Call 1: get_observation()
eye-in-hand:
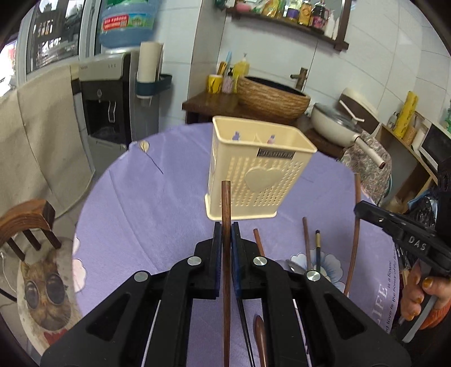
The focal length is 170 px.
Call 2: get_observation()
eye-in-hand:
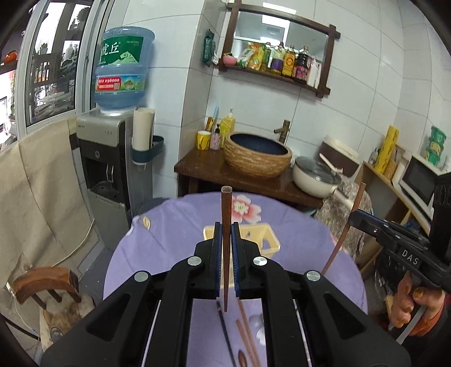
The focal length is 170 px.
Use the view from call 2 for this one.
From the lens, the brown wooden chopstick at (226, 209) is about 0.119 m away.
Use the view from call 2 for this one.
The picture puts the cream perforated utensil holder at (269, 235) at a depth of 0.348 m.
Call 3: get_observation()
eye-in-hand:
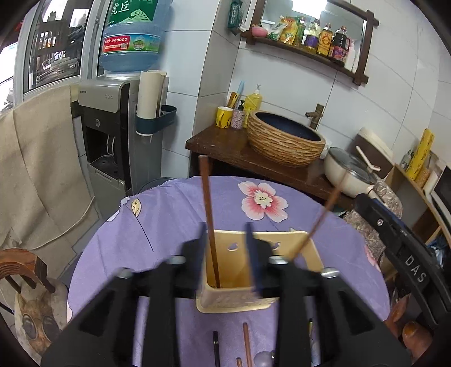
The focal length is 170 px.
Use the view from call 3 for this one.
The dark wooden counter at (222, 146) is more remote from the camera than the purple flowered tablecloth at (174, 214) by 0.352 m.
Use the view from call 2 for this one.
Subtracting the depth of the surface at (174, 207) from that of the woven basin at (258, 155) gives 0.214 m.
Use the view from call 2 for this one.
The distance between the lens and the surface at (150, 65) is 0.664 m.
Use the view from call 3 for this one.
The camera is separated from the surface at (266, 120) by 0.856 m.
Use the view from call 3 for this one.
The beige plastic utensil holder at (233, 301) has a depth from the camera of 0.176 m.
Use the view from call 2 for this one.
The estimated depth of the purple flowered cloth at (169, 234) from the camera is 0.467 m.
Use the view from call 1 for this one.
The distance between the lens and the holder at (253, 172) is 0.226 m.
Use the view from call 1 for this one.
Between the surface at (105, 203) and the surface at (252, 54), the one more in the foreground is the surface at (105, 203).
